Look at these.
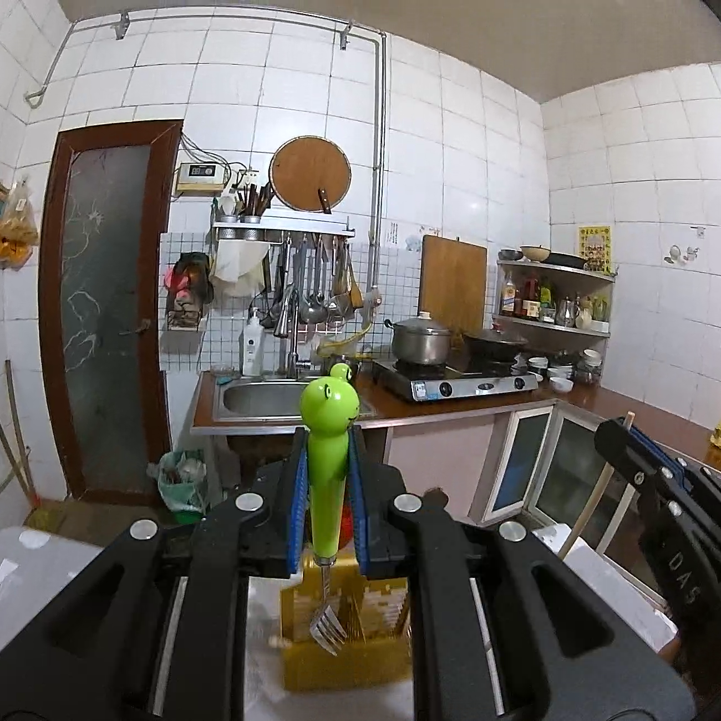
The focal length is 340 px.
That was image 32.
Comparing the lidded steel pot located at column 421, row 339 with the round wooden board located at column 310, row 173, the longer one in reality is the round wooden board.
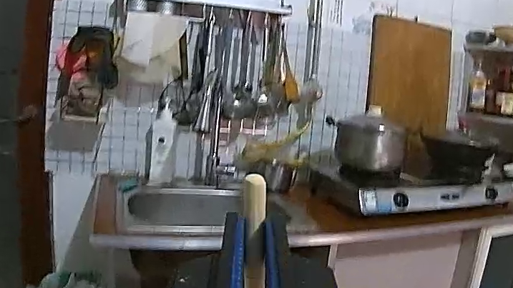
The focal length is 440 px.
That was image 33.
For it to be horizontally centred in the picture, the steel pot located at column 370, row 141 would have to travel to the left.
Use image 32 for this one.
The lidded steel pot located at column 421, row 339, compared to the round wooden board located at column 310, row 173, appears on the right side in the image.
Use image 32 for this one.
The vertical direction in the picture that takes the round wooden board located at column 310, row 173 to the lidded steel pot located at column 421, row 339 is down.
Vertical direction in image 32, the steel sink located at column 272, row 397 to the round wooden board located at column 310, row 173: up.
